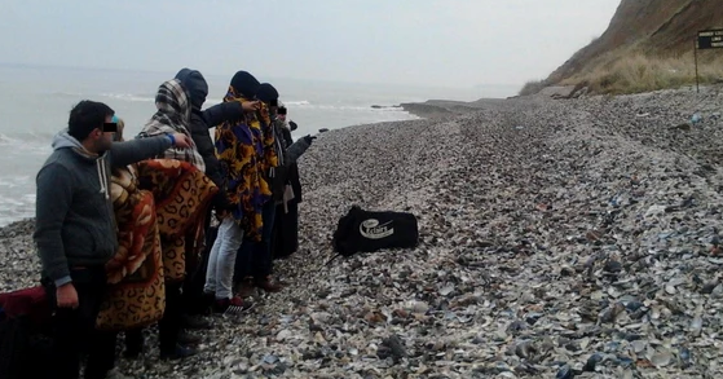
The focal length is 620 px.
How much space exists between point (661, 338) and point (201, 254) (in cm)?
358

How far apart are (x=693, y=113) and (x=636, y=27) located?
3859cm

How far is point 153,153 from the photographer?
14.1 feet

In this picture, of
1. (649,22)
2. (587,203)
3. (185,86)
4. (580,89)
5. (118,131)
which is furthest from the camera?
(649,22)

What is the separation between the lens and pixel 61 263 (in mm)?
3612

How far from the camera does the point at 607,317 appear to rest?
447 centimetres

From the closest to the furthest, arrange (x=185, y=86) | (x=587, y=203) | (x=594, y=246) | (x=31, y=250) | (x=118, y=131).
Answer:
(x=118, y=131) → (x=185, y=86) → (x=594, y=246) → (x=587, y=203) → (x=31, y=250)

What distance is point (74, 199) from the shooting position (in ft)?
12.1

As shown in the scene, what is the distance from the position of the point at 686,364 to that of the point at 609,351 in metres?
0.45

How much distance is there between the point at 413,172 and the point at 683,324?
9105mm

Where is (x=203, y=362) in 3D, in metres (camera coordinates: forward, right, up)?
(4.76, -1.21, -1.33)

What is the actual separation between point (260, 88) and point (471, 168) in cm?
676

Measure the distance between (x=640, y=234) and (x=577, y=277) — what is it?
114 centimetres

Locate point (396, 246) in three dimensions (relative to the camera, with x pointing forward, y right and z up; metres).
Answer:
(6.77, 0.38, -0.62)

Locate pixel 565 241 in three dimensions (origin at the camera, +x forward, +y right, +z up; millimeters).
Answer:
(6607, 2190, -555)

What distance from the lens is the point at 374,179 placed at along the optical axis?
551 inches

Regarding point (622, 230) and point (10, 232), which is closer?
point (622, 230)

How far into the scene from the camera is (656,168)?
8.51m

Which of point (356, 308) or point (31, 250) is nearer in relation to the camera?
point (356, 308)

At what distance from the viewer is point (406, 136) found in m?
22.8

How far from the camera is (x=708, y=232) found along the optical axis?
5.60 m

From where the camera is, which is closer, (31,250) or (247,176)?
(247,176)

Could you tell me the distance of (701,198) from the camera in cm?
664
